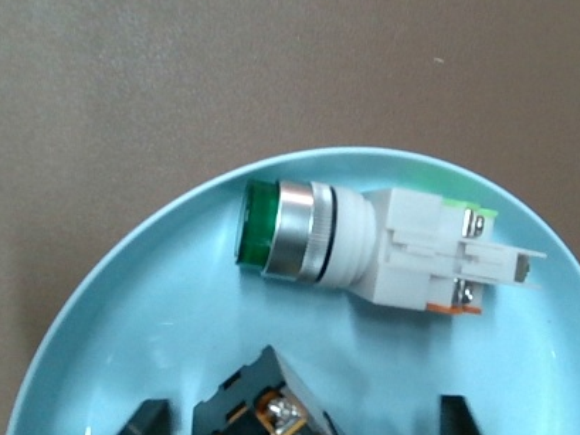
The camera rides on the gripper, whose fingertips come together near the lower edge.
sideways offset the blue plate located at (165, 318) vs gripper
Something like 0.041m left.
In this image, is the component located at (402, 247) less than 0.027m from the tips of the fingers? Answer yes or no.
no
